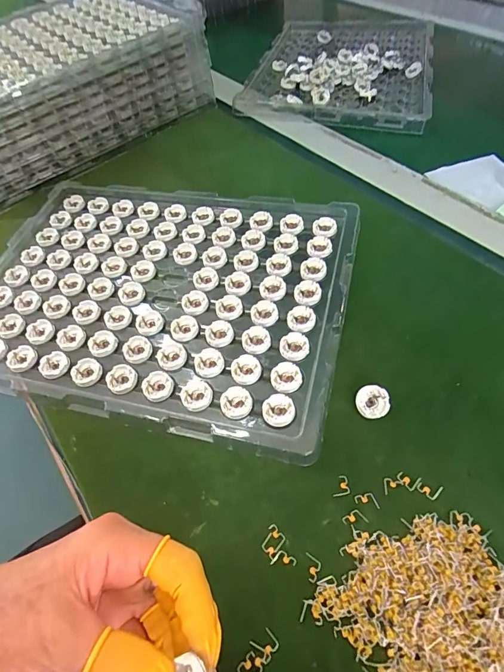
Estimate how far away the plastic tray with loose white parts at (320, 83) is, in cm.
60.5
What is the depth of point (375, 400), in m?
0.276
